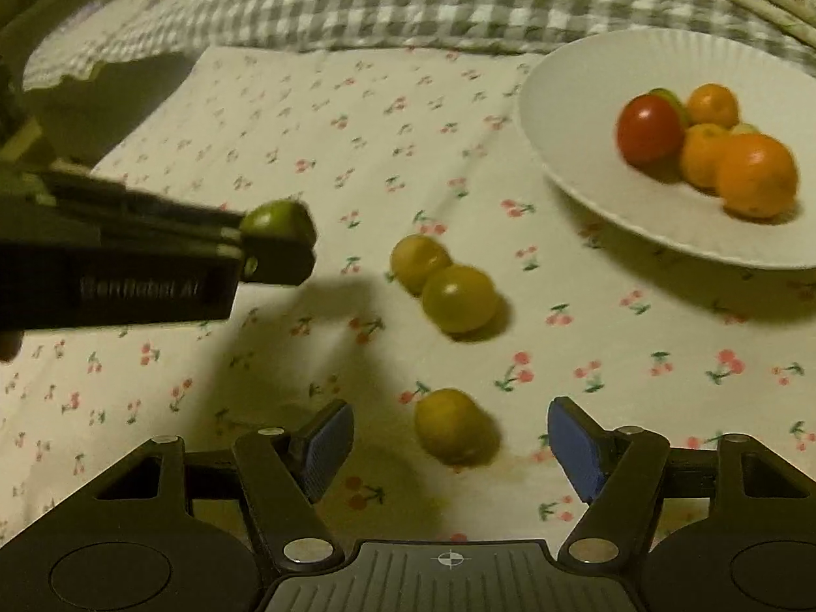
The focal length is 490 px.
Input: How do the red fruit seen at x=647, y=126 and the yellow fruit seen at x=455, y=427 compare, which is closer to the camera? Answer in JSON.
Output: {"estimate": "yellow fruit"}
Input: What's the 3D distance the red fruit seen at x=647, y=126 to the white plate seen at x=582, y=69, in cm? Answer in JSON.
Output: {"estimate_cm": 7.5}
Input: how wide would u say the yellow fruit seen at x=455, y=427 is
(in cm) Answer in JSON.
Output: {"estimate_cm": 2.5}
